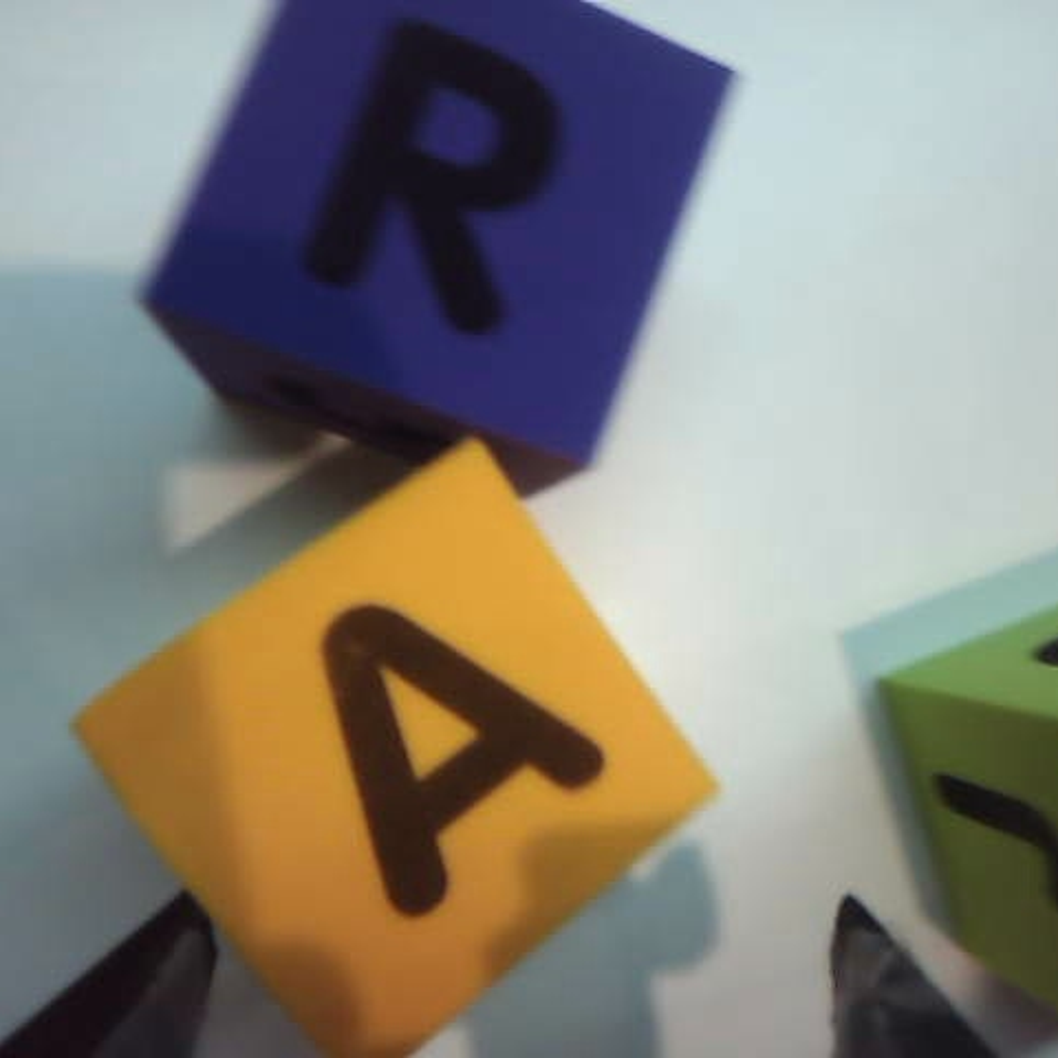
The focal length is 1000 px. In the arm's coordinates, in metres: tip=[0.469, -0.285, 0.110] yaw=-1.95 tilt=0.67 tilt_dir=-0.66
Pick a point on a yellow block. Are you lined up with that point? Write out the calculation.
Yellow block: at (393, 748)
Going straight down, the gripper lands at: (515, 927)
Error right in the picture ≈ -0.012 m
Error up in the picture ≈ 0.017 m
Picture right, in the arm's axes = (cos(yaw), sin(yaw)) = (cos(-1.95), sin(-1.95)) = (-0.370, -0.929)
Picture up, in the arm's axes = (-sin(yaw), cos(yaw)) = (0.929, -0.370)
Move = error right · picture right + error up · picture up = -0.012 · (-0.370, -0.929) + 0.017 · (0.929, -0.370) = (0.020, 0.005) m
New position = tip + move = (0.469, -0.285) + (0.020, 0.005) = (0.489, -0.280) m
Distance to move = √(0.020² + 0.005²) = 0.021 m
Lined up (within 0.02 m)? 0.021 ≥ 0.02, so no
